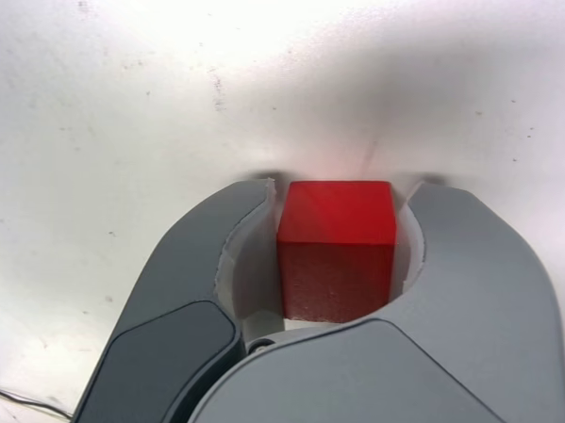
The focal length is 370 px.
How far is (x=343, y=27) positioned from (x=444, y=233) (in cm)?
7.5

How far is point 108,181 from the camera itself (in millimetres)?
168

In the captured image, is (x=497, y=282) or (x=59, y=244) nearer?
(x=497, y=282)

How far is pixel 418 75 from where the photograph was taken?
0.406ft

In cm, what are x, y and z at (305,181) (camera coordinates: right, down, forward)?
(0.9, -1.2, 15.1)

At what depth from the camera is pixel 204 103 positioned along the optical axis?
5.50 inches

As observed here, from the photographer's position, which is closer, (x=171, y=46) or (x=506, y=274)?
(x=506, y=274)

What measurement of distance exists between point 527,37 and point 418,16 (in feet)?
0.11

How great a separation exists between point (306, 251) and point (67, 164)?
0.12 metres

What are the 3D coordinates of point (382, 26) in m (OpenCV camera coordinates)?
(0.032, -0.058, 0.117)

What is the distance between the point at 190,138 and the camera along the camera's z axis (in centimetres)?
14.9

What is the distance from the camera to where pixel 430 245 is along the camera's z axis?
0.08m

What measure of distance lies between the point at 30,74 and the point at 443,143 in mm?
161

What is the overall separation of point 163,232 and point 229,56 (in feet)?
0.30

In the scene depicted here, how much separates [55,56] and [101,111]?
0.080 feet

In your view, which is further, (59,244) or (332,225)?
(59,244)

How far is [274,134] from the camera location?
14.3cm

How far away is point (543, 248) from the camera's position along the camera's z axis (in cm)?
15.4

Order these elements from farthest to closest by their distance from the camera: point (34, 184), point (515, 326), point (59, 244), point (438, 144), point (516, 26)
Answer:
point (59, 244), point (34, 184), point (438, 144), point (516, 26), point (515, 326)

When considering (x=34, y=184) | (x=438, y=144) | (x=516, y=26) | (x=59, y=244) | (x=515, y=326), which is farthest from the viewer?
(x=59, y=244)

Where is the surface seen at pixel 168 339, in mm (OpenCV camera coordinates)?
(-22, 24, 69)

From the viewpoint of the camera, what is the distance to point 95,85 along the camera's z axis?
0.465ft

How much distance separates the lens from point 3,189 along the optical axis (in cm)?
18.0
